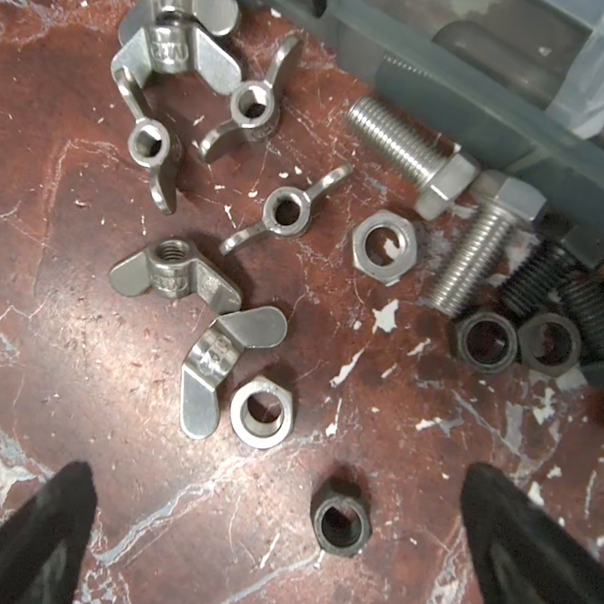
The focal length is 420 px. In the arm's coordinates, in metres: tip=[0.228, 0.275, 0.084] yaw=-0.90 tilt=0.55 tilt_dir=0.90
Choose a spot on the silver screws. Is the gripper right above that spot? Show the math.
Silver screws: pixel (407, 152)
Going straight down, the gripper lands at: (292, 399)
Offset right in the picture ≈ 0.044 m
Offset up in the picture ≈ 0.085 m
Picture right, in the arm's axes = (cos(yaw), sin(yaw)) = (cos(-0.90), sin(-0.90)) = (0.622, -0.783)
Picture up, in the arm's axes = (-sin(yaw), cos(yaw)) = (0.783, 0.622)
Move = offset right × picture right + offset up × picture up = 0.044 × (0.622, -0.783) + 0.085 × (0.783, 0.622) = (0.094, 0.018) m
Goal = tip + move = (0.228, 0.275) + (0.094, 0.018) = (0.322, 0.293) m
Length of the move = √(0.094² + 0.018²) = 0.096 m
Lined up (within 0.02 m)? 0.096 ≥ 0.02, so no
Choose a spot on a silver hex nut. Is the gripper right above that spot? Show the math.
Silver hex nut: pixel (262, 413)
Going straight down, the gripper lands at: (292, 399)
Offset right in the picture ≈ -0.014 m
Offset up in the picture ≈ -0.009 m
Picture right, in the arm's axes = (cos(yaw), sin(yaw)) = (cos(-0.90), sin(-0.90)) = (0.622, -0.783)
Picture up, in the arm's axes = (-sin(yaw), cos(yaw)) = (0.783, 0.622)
Move = offset right × picture right + offset up × picture up = -0.014 × (0.622, -0.783) + (-0.009) × (0.783, 0.622) = (-0.016, 0.005) m
Goal = tip + move = (0.228, 0.275) + (-0.016, 0.005) = (0.212, 0.280) m
Length of the move = √((-0.016)² + 0.005²) = 0.017 m
Lined up (within 0.02 m)? 0.017 < 0.02, so yes
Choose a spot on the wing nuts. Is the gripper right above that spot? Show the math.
Wing nuts: pixel (177, 274)
Going straight down, the gripper lands at: (292, 399)
Offset right in the picture ≈ -0.043 m
Offset up in the picture ≈ 0.044 m
Picture right, in the arm's axes = (cos(yaw), sin(yaw)) = (cos(-0.90), sin(-0.90)) = (0.622, -0.783)
Picture up, in the arm's axes = (-sin(yaw), cos(yaw)) = (0.783, 0.622)
Move = offset right × picture right + offset up × picture up = -0.043 × (0.622, -0.783) + 0.044 × (0.783, 0.622) = (0.008, 0.061) m
Goal = tip + move = (0.228, 0.275) + (0.008, 0.061) = (0.236, 0.336) m
Length of the move = √(0.008² + 0.061²) = 0.062 m
Lined up (within 0.02 m)? 0.062 ≥ 0.02, so no
